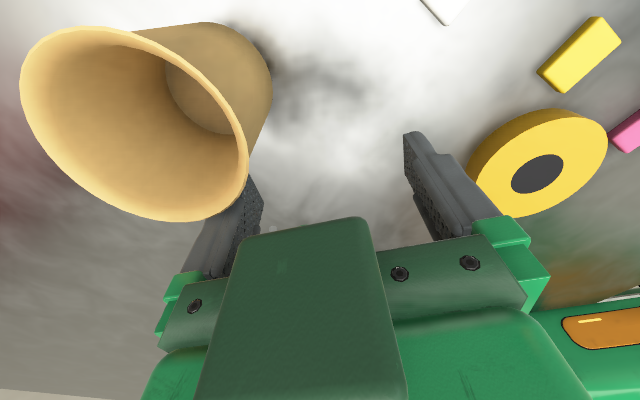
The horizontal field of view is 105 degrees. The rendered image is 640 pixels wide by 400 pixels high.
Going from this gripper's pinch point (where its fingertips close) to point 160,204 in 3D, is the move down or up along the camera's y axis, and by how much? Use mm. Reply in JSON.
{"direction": "down", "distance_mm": 20}

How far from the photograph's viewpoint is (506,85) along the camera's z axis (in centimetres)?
18.4

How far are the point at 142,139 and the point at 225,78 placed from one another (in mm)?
77

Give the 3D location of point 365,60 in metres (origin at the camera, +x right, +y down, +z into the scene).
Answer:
(0.032, -0.097, 0.172)

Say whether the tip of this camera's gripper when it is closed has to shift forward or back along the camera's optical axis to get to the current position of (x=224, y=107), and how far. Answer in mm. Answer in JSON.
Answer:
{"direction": "back", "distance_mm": 66}

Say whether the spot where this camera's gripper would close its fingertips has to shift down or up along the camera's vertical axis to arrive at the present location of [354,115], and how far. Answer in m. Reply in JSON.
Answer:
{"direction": "up", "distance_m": 0.049}

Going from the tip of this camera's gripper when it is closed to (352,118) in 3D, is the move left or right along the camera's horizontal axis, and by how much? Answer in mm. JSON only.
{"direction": "right", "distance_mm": 22}

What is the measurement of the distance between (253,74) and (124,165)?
0.272ft

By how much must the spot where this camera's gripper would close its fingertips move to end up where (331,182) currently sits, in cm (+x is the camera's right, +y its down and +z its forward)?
(0.7, 0.1, 7.8)

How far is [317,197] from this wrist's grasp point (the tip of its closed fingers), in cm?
9.1

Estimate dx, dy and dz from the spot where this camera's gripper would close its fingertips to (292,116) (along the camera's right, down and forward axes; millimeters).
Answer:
(-26, -48, 38)

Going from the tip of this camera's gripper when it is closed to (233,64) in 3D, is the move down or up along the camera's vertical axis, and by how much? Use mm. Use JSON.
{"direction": "up", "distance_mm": 47}

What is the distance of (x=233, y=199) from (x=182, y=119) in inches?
4.23

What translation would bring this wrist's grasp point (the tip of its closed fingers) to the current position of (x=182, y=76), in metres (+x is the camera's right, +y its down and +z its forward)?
(-0.100, -0.068, 0.015)

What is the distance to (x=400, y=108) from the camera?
7.61 inches

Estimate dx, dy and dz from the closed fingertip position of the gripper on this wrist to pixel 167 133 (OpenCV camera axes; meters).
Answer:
(-0.105, -0.026, 0.006)

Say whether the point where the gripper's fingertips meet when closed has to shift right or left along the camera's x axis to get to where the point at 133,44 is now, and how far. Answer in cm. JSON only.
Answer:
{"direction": "left", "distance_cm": 6.5}

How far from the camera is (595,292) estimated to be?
37.2 centimetres

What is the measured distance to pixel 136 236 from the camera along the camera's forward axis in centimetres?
27.5

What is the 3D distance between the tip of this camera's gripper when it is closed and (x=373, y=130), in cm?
7.3
